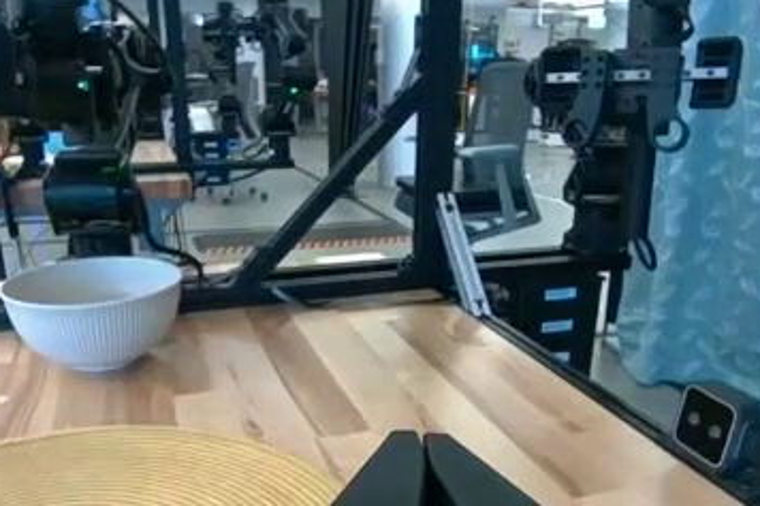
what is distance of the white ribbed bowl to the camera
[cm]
56.5 cm.
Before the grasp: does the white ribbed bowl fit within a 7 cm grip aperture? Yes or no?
No.
